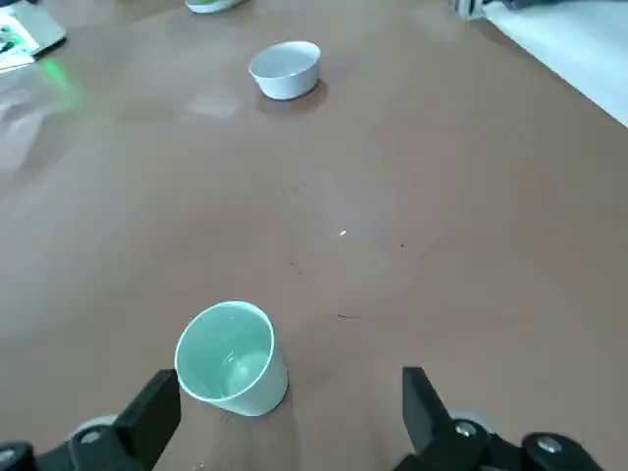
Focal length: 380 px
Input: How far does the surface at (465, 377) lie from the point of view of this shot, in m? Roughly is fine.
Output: Around 0.31 m.
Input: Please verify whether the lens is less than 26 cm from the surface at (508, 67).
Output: No.
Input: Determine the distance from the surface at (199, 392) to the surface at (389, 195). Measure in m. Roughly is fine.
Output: The distance is about 0.29 m.
